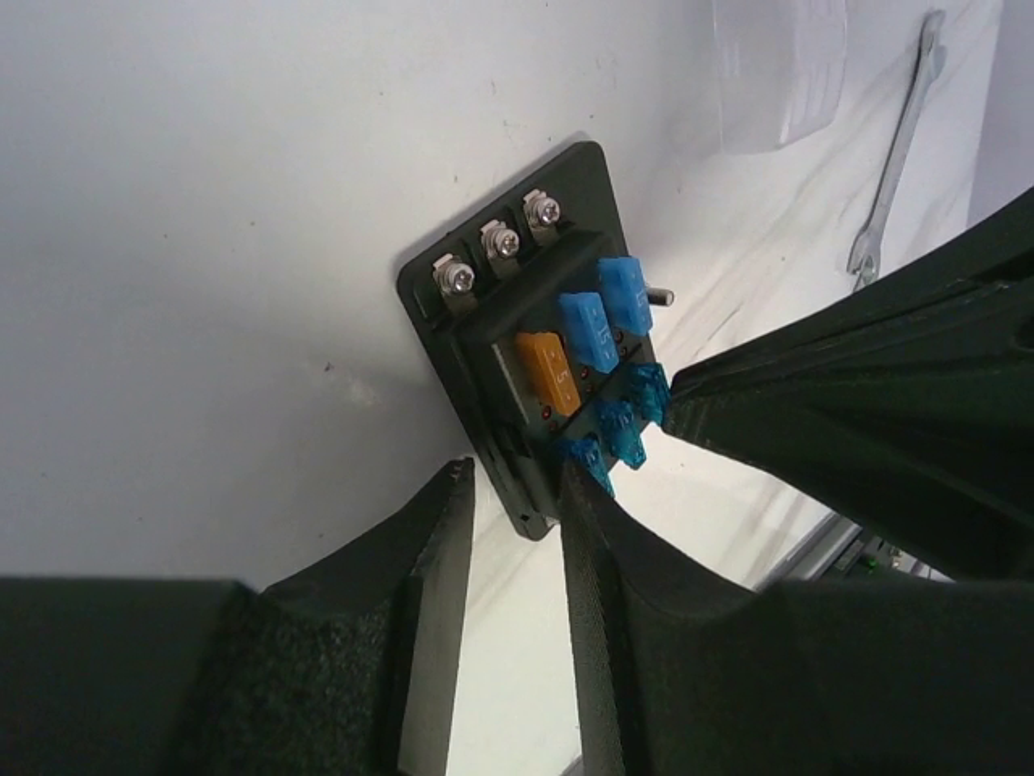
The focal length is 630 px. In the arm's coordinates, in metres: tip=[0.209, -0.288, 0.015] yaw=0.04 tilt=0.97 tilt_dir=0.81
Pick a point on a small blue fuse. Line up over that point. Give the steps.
Small blue fuse: pixel (651, 395)
Spot straight below the gripper: (490, 466)
Error right in the picture ≈ 0.039 m
Error up in the picture ≈ 0.013 m
Picture right, in the arm's axes = (cos(yaw), sin(yaw)) = (cos(0.04), sin(0.04)) = (0.999, 0.040)
Picture up, in the arm's axes = (-sin(yaw), cos(yaw)) = (-0.040, 0.999)
Move = error right × picture right + error up × picture up = 0.039 × (0.999, 0.040) + 0.013 × (-0.040, 0.999) = (0.038, 0.015) m
Goal = tip + move = (0.209, -0.288) + (0.038, 0.015) = (0.247, -0.273) m
Distance to move = √(0.038² + 0.015²) = 0.041 m
Lined up to begin with (within 0.02 m)? 0.041 ≥ 0.02, so no
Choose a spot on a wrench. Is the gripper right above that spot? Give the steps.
Wrench: pixel (863, 262)
Spot straight below the gripper: (490, 466)
Error right in the picture ≈ 0.276 m
Error up in the picture ≈ 0.034 m
Picture right, in the arm's axes = (cos(yaw), sin(yaw)) = (cos(0.04), sin(0.04)) = (0.999, 0.040)
Picture up, in the arm's axes = (-sin(yaw), cos(yaw)) = (-0.040, 0.999)
Move = error right × picture right + error up × picture up = 0.276 × (0.999, 0.040) + 0.034 × (-0.040, 0.999) = (0.274, 0.045) m
Goal = tip + move = (0.209, -0.288) + (0.274, 0.045) = (0.483, -0.243) m
Distance to move = √(0.274² + 0.045²) = 0.278 m
Lined up (within 0.02 m)? 0.278 ≥ 0.02, so no
